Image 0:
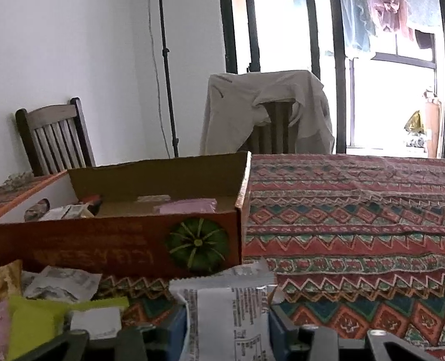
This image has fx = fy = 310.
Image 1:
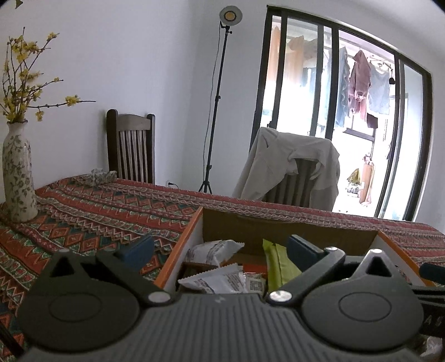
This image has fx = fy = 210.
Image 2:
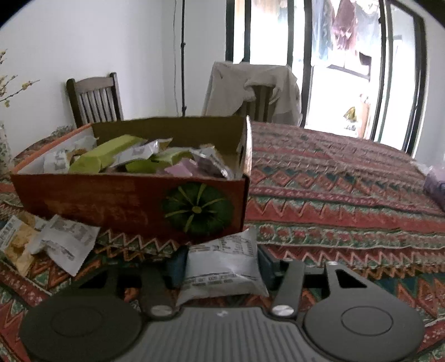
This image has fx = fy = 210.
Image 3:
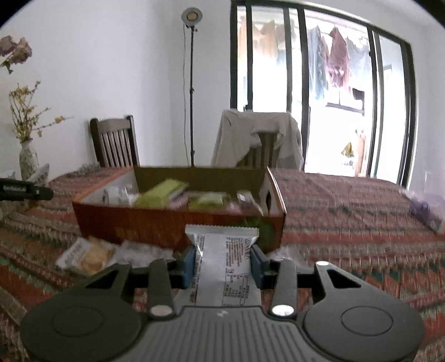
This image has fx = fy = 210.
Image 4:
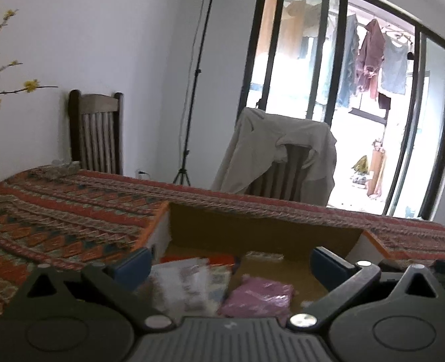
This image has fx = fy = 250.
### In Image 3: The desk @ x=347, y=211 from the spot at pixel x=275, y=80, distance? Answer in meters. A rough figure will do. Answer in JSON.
{"estimate_m": 1.95}

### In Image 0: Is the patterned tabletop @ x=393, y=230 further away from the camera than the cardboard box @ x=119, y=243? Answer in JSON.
{"estimate": true}

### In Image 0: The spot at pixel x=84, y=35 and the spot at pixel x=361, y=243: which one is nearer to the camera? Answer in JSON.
{"estimate": "spot at pixel x=361, y=243"}

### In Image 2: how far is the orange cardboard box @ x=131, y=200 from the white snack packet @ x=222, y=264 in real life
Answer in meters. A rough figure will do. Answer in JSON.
{"estimate_m": 0.10}

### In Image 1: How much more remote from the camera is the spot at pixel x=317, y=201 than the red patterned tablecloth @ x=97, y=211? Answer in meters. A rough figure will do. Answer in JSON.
{"estimate_m": 0.69}

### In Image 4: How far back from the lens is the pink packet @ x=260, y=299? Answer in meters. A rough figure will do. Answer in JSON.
{"estimate_m": 0.23}

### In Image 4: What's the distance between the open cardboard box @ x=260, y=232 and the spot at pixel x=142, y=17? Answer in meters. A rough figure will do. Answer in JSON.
{"estimate_m": 1.28}

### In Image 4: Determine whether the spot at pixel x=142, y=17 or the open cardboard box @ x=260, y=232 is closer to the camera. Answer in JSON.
{"estimate": "open cardboard box @ x=260, y=232"}

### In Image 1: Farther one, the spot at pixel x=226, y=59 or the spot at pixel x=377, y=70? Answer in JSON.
{"estimate": "spot at pixel x=377, y=70"}

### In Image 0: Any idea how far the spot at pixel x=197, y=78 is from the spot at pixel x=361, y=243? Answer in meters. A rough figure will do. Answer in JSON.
{"estimate_m": 1.84}

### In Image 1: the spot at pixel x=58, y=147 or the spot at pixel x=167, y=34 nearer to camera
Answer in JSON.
{"estimate": "spot at pixel x=58, y=147"}

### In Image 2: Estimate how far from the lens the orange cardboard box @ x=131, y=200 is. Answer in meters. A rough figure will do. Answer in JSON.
{"estimate_m": 0.17}

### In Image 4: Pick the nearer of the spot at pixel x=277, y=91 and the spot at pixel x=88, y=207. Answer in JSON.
{"estimate": "spot at pixel x=88, y=207"}

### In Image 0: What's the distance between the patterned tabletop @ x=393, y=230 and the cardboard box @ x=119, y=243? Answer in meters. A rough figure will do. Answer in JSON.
{"estimate_m": 0.32}

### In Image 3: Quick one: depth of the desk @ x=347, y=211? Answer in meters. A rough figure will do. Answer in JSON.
{"estimate_m": 0.40}

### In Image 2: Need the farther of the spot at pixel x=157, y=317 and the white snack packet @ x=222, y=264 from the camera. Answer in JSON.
{"estimate": "white snack packet @ x=222, y=264"}

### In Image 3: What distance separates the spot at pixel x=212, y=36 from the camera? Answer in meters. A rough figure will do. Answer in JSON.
{"estimate_m": 1.58}

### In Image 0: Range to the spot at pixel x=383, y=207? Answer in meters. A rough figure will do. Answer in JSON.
{"estimate_m": 0.41}

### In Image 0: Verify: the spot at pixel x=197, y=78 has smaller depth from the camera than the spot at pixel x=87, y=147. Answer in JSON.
{"estimate": false}

